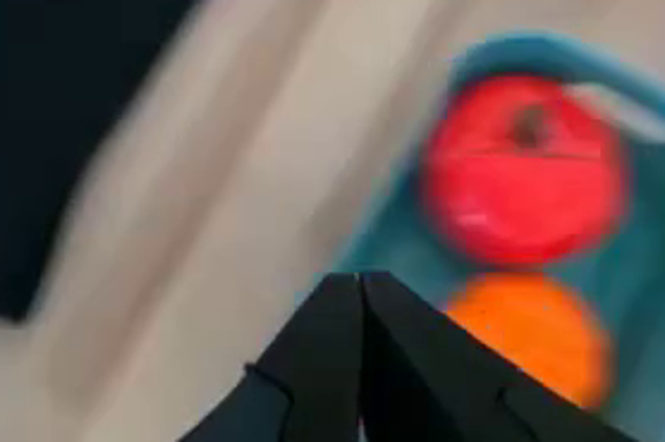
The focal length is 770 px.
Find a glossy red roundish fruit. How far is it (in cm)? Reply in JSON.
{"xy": [522, 156], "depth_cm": 25.0}
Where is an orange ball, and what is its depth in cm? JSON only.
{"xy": [522, 311], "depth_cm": 25.4}
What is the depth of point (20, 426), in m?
0.291
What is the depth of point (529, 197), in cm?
24.6
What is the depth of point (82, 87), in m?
0.308
